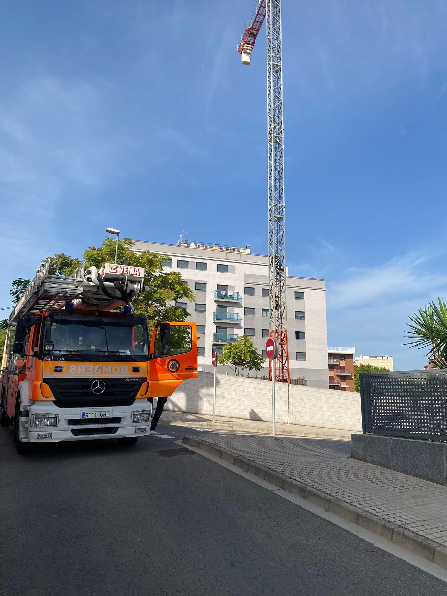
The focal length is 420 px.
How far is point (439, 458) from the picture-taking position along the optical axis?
5.85 metres

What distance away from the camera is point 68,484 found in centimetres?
602

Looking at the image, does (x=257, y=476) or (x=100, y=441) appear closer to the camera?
(x=257, y=476)

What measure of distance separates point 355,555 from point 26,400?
20.1ft

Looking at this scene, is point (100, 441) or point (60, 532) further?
point (100, 441)

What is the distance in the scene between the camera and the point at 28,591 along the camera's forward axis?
3.14 metres

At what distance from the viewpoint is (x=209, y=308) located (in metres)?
49.7

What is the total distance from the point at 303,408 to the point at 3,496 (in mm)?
16469

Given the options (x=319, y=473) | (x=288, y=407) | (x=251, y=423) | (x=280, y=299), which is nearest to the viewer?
(x=319, y=473)

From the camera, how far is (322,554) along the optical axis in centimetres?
385

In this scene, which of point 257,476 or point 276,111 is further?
point 276,111

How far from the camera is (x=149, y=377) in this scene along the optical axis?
8703 millimetres

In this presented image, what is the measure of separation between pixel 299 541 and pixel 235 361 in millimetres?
31827

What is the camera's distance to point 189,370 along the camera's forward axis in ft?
31.2

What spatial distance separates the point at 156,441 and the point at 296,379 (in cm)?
3086

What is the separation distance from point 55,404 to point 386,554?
5.70 m

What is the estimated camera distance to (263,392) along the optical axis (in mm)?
20031

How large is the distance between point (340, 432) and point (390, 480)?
39.1 ft

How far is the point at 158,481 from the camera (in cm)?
620

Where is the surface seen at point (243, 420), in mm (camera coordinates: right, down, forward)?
(918, 5570, 19344)

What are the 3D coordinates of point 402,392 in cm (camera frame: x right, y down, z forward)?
(284, 149, 673)

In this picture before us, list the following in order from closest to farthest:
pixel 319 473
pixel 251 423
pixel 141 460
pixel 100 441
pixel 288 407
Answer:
1. pixel 319 473
2. pixel 141 460
3. pixel 100 441
4. pixel 251 423
5. pixel 288 407

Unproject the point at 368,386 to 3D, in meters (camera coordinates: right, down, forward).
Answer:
(2.49, 1.53, 7.29)
